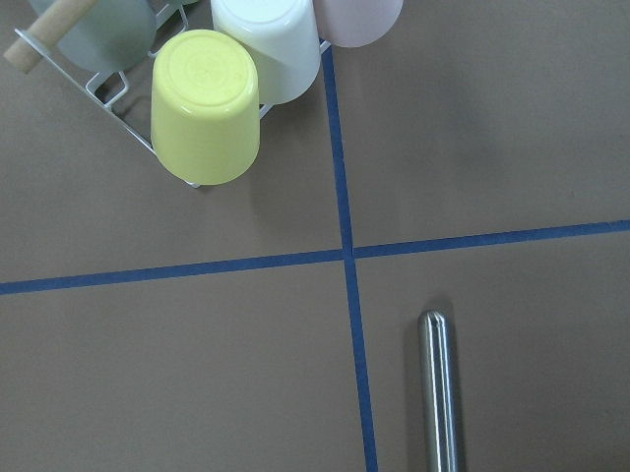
Query: How far does the spot at x=307, y=374 lie from the point of view of this shot? Answer in a sentence.
Result: The spot at x=307, y=374 sits about 0.392 meters away.
Query: What is the distance between the camera and the spot at x=590, y=206? Answer in a sentence.
Result: The camera is 0.406 meters from the spot at x=590, y=206.
Query: Need the closer of the spot at x=264, y=56 and the spot at x=307, y=358 to the camera. Tell me briefly.
Result: The spot at x=264, y=56, I think.
Query: how far apart the spot at x=590, y=206 and the spot at x=307, y=374
Answer in a sentence.
Result: It's about 0.290 meters.
